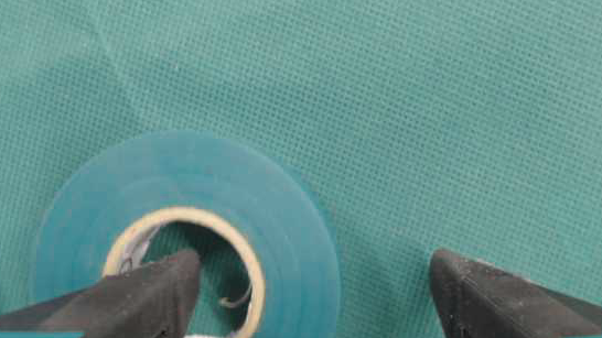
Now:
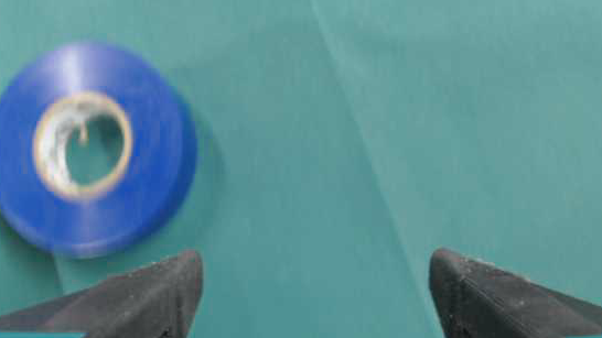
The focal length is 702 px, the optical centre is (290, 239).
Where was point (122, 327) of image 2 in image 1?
on the gripper
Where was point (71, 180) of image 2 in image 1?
out of view
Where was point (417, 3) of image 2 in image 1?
[257, 22]
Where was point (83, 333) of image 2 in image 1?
on the gripper
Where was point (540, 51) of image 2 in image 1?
[446, 90]
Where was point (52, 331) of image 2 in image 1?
on the gripper
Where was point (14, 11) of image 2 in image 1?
out of view
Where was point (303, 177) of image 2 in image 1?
hidden
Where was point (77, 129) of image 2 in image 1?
out of view
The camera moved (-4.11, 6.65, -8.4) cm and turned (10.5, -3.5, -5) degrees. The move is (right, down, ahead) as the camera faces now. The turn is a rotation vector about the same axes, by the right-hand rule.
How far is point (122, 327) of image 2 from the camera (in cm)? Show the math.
Same point in image 1: it moves with the camera, so can't triangulate
Estimated depth ≈ 11.4 cm
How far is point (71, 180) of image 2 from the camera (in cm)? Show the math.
Same point in image 1: out of view, so can't triangulate
Estimated depth ≈ 26.7 cm
